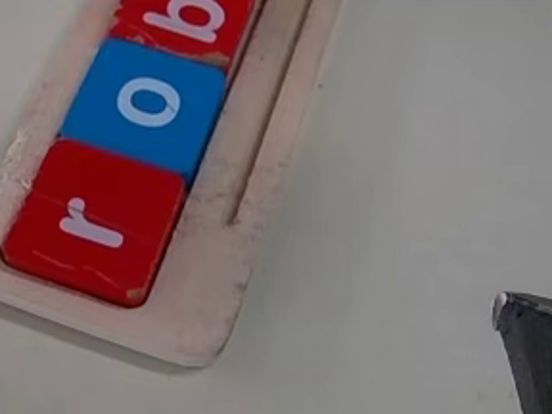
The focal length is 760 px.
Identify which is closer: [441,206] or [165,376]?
[165,376]

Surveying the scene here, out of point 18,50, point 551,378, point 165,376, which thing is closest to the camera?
point 551,378

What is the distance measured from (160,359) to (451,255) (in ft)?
0.235

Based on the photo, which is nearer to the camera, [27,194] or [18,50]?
[27,194]

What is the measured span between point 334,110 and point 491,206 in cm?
4.4

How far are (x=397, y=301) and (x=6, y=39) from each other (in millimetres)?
114

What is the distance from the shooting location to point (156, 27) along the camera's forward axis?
184 millimetres

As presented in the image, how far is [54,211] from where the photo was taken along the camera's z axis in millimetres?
154

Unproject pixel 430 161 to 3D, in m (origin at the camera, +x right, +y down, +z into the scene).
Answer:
(0.037, -0.011, 0.192)

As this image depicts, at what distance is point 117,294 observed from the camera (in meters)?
0.150

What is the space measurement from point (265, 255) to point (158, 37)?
0.194 feet

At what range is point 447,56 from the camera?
0.211 metres

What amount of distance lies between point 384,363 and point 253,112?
6.6 centimetres

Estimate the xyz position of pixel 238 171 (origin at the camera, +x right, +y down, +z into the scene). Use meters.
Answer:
(-0.009, -0.008, 0.174)

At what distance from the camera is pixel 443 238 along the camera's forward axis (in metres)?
0.181

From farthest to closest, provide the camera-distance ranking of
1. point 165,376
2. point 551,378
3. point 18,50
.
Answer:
1. point 18,50
2. point 165,376
3. point 551,378

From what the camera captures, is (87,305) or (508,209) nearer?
(87,305)

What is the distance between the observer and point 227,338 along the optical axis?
157 millimetres

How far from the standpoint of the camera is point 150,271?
6.02 inches

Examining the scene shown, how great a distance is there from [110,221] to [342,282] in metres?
0.053

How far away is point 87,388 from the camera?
147 mm

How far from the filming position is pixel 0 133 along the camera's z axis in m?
0.172

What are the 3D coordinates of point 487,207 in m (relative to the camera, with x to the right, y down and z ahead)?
(0.050, 0.001, 0.188)
